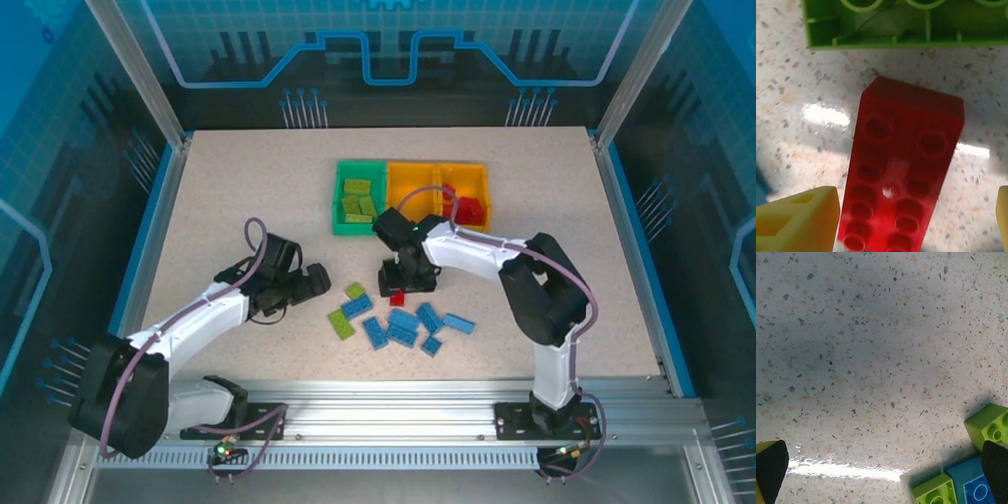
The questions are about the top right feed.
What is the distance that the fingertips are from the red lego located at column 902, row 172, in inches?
0.6
